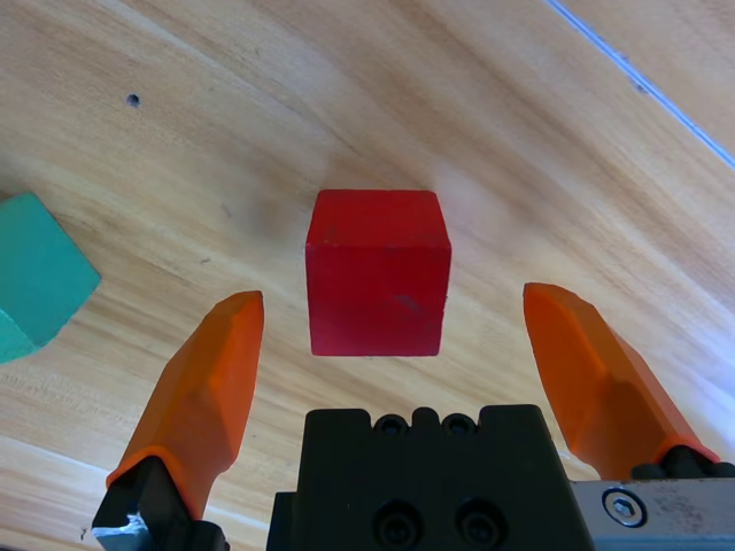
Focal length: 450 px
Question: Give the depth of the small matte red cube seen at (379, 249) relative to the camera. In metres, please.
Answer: 0.122 metres or so.

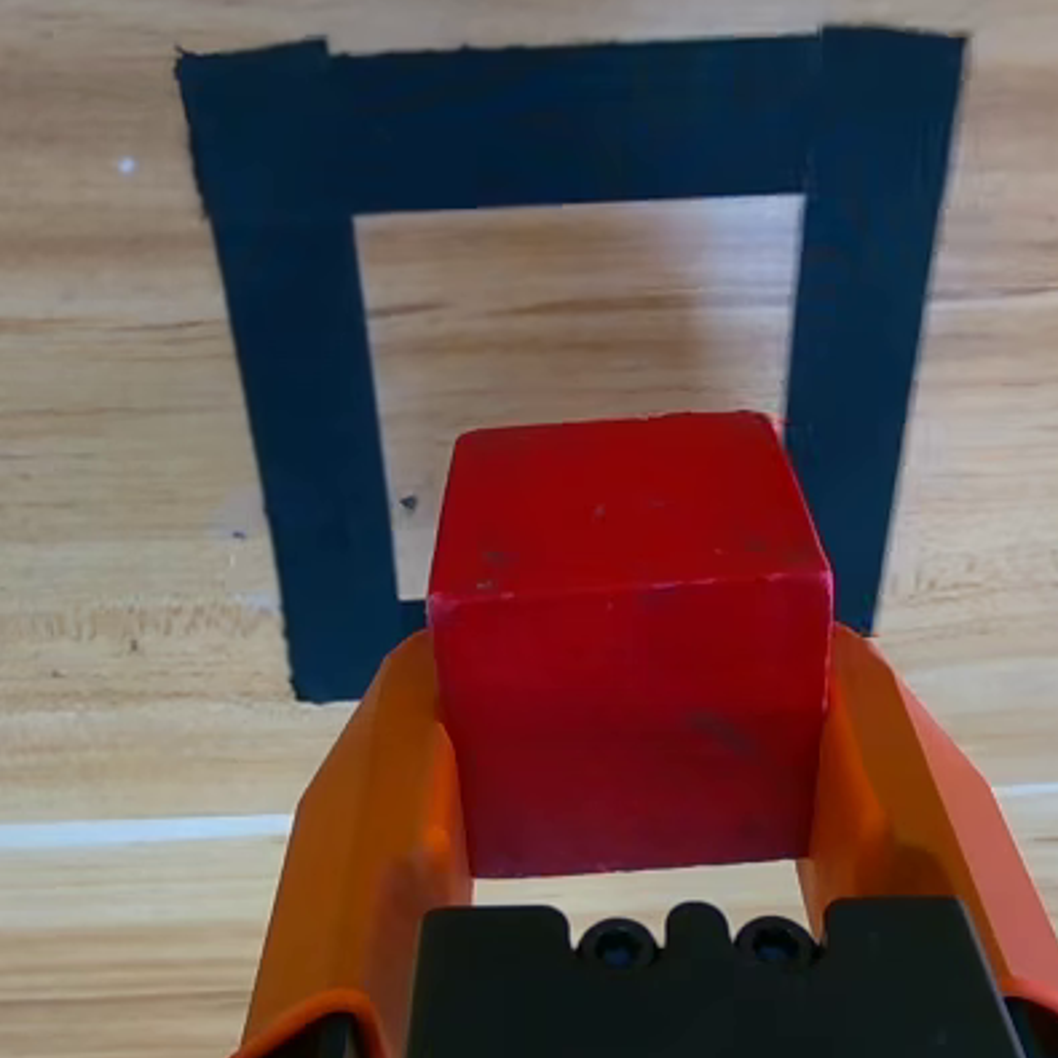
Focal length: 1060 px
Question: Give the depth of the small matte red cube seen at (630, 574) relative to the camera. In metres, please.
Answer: 0.110 metres or so.

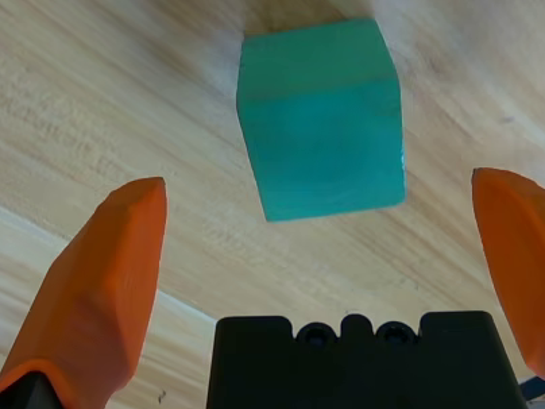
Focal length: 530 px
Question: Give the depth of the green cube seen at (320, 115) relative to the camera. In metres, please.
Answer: 0.131 metres or so.

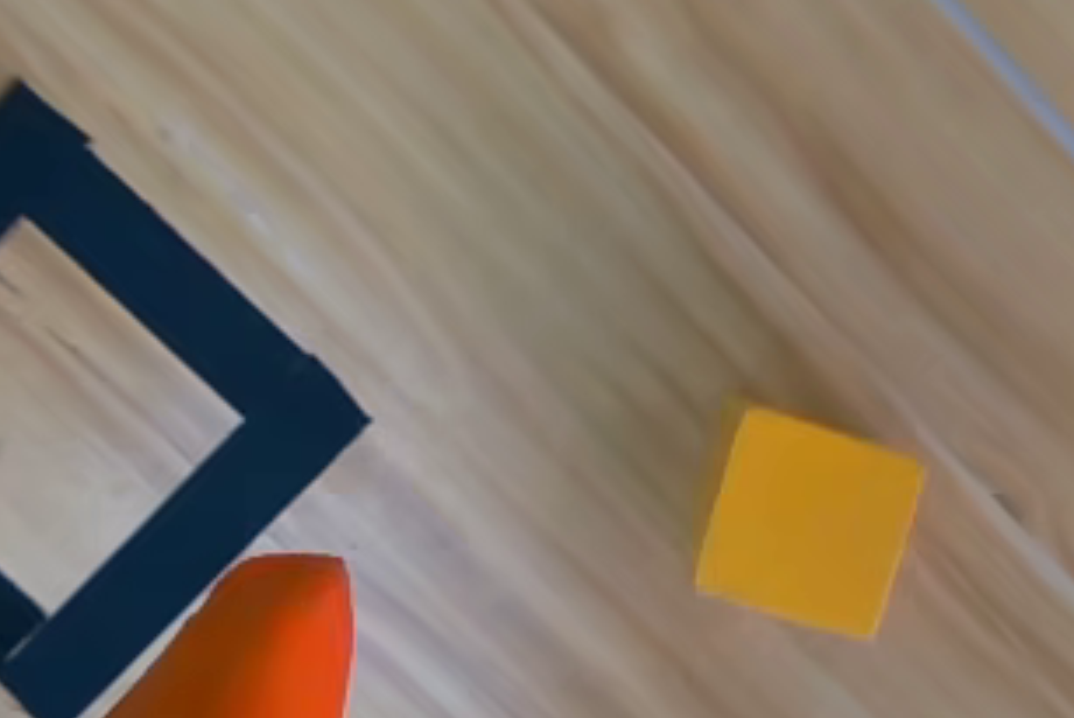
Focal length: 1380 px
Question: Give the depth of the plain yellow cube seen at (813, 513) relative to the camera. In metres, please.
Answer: 0.274 metres or so.

